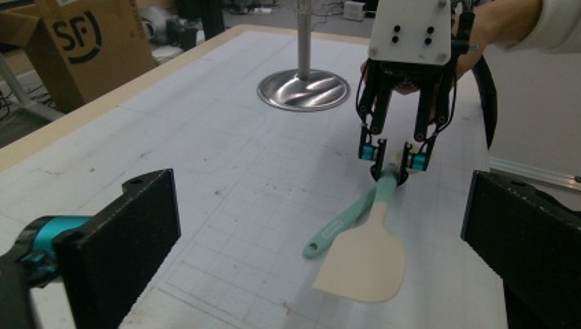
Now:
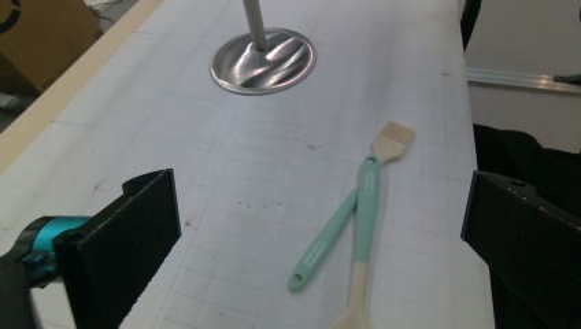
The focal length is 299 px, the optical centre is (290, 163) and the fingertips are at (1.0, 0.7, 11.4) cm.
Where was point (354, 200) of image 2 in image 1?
[372, 197]
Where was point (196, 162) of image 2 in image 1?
[233, 150]
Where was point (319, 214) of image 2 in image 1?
[339, 202]
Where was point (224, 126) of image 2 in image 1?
[262, 128]
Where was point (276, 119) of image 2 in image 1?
[309, 130]
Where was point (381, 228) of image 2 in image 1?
[396, 221]
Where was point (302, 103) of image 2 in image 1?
[334, 122]
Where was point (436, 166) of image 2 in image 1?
[452, 182]
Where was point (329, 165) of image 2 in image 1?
[353, 168]
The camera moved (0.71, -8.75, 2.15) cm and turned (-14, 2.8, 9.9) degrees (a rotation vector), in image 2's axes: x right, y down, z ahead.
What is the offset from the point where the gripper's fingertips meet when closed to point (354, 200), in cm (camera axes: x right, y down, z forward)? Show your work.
Same point in image 1: (372, 197)
Lens distortion: small
Without the rotation = (372, 197) rotated by (14, -2.8, -9.9) degrees = (355, 111)
Disparity in y = 111 - 200 = -89 px
Pixels from centre = 111 - 163 = -52 px
Depth = (focal length * move down - pixels from centre * move ahead) / disparity = (299 * (-8.75) - (-52) * 2.15) / (-89) = (-2616.25 - (-111.8)) / (-89) = -2504.45 / (-89) = 28.1 cm
Right of the camera = (x - centre x) * depth / focal length = (354 - 290) * 28.1 / 299 = 6.0 cm
Down from the camera = (y - centre y) * depth / focal length = (200 - 163) * 28.1 / 299 = 3.5 cm
Offset = (right, down, depth) - fingertips = (6.0, 3.5, 28.1) - (1.0, 0.7, 11.4) = (5.0, 2.8, 16.7) cm
Between the fingers? no
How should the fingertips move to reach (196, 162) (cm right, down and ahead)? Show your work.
Same point in image 1: (233, 150)
Lens distortion: small
Without the rotation = (233, 150) rotated by (14, -2.8, -9.9) degrees = (207, 86)
Disparity in y = 86 - 162 = -76 px
Pixels from centre = 86 - 163 = -77 px
Depth = (focal length * move down - pixels from centre * move ahead) / disparity = (299 * (-8.75) - (-77) * 2.15) / (-76) = (-2616.25 - (-165.55)) / (-76) = -2450.7 / (-76) = 32.2 cm
Right of the camera = (x - centre x) * depth / focal length = (196 - 290) * 32.2 / 299 = -10.1 cm
Down from the camera = (y - centre y) * depth / focal length = (162 - 163) * 32.2 / 299 = -0.1 cm
Offset = (right, down, depth) - fingertips = (-10.1, -0.1, 32.2) - (1.0, 0.7, 11.4) = (-11.1, -0.8, 20.8) cm
Between the fingers? no
